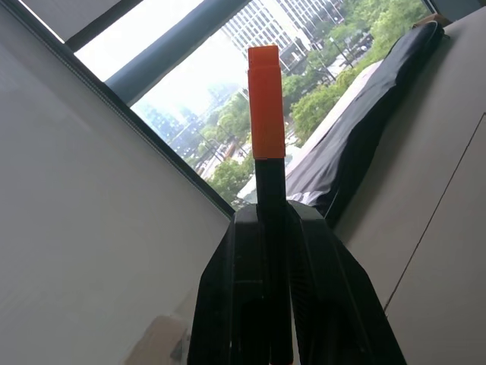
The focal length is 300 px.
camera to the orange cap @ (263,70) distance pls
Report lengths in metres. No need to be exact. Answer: 0.08 metres
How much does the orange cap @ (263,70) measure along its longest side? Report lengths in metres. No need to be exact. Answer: 0.03 metres
